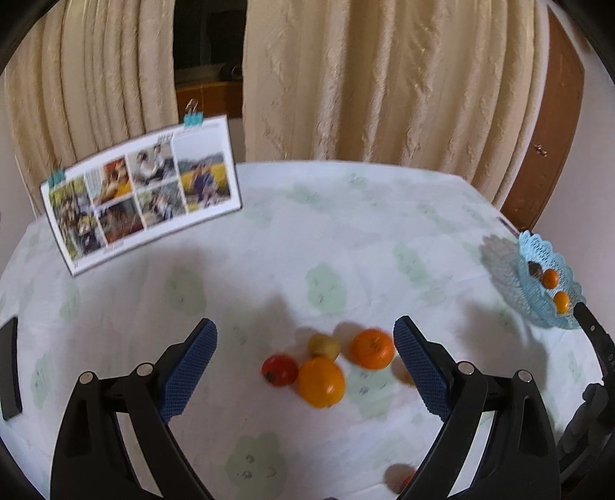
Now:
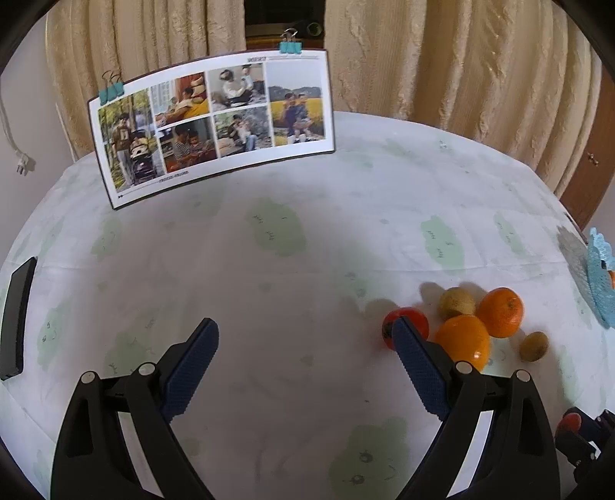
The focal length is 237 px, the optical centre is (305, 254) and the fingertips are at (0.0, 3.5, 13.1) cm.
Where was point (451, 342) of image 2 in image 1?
[304, 380]
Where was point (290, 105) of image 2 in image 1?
[197, 174]
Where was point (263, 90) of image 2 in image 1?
[173, 165]
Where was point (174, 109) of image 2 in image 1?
[105, 192]
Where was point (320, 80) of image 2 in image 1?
[221, 146]
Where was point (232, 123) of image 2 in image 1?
[151, 199]
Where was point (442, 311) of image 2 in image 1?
[309, 353]
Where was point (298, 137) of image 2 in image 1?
[208, 201]
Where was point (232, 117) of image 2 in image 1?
[151, 194]
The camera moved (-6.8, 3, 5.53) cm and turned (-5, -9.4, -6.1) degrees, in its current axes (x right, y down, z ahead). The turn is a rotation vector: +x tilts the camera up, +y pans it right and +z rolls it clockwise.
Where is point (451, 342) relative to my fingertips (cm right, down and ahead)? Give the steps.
Same point in image 1: (304, 380)
Lens distortion: too large to triangulate
Depth by eye ~ 10.9 cm
Right of the camera ~ 8.3 cm
Down from the camera ~ 5.0 cm
Offset = (right, down, depth) - fingertips = (8.3, 5.0, 10.9) - (0.0, 3.5, 13.1) = (8.3, 1.5, -2.2) cm
Is that point where the fingertips would close? no
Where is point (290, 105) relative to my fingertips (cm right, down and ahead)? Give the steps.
Same point in image 1: (197, 174)
Lens distortion: too large to triangulate
Depth by eye ~ 24.0 cm
Right of the camera ~ -1.7 cm
Down from the camera ~ -17.6 cm
Offset = (right, down, depth) - fingertips = (-1.7, -17.6, 24.0) - (0.0, 3.5, 13.1) = (-1.7, -21.1, 10.9) cm
Is that point where the fingertips would close? no
